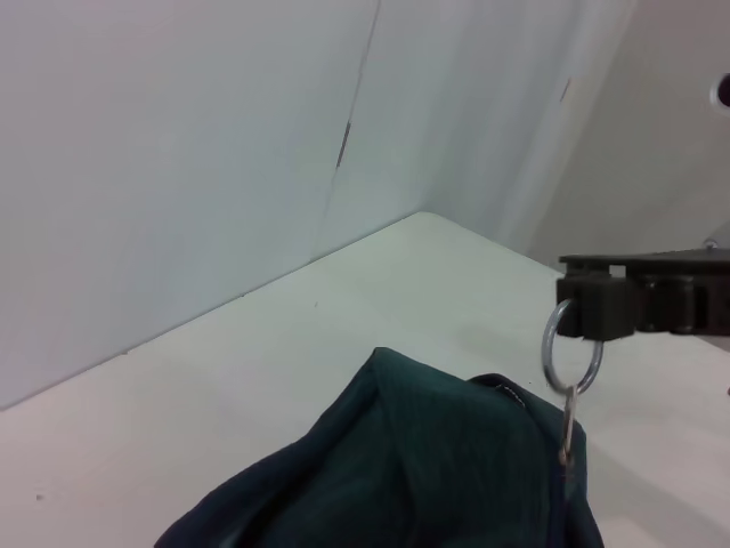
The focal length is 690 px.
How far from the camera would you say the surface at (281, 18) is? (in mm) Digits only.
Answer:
467
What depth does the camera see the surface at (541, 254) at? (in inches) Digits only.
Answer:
66.8
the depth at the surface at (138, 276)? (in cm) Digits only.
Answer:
47.1
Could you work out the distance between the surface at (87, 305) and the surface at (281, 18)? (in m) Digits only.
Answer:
0.226
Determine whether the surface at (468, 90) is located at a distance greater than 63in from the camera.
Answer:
No.
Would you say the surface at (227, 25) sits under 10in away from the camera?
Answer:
No.
